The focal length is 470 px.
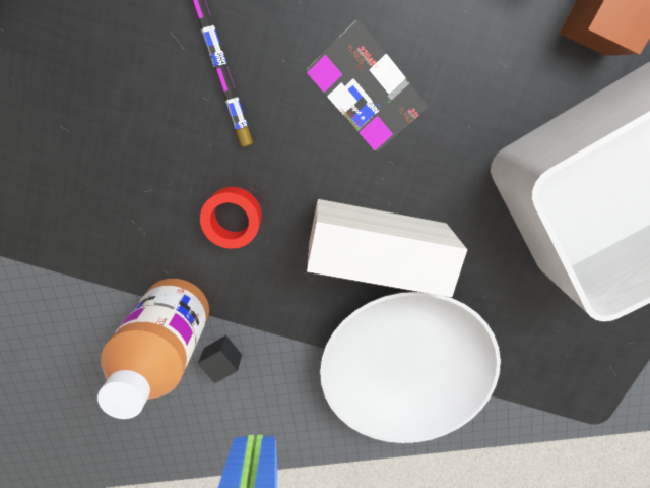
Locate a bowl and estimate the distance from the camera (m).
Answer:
(409, 367), 0.455 m

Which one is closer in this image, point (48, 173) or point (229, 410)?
point (48, 173)

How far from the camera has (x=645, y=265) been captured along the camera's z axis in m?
0.369

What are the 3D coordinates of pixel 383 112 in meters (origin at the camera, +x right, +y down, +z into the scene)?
(0.047, -0.105, 0.374)

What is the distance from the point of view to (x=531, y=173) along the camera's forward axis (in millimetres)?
321

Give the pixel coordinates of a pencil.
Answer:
(221, 71)

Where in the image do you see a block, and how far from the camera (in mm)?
(384,248), 349 mm

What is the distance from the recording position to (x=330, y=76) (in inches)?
14.32

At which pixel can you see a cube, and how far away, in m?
(219,359), 0.425 m

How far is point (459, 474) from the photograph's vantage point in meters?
1.502

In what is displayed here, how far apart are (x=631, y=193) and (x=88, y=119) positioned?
1.482 feet

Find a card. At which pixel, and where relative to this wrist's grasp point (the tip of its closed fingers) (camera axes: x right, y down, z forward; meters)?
(367, 86), offset (0.051, -0.176, 0.244)

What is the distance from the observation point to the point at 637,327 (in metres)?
0.446

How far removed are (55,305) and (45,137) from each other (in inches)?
6.08

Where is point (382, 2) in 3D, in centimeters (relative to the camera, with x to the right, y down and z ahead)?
(4.2, -17.8, 34.7)

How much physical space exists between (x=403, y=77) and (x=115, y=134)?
235 mm

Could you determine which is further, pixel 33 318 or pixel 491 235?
pixel 33 318

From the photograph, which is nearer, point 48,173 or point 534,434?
point 48,173

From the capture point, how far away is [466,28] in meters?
0.353

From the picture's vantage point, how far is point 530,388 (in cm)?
47.0

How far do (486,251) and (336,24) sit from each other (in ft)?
0.747

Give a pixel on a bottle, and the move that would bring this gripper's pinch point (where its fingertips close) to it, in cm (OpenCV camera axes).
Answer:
(151, 347), offset (-10.6, 2.1, 21.3)

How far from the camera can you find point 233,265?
42.1cm
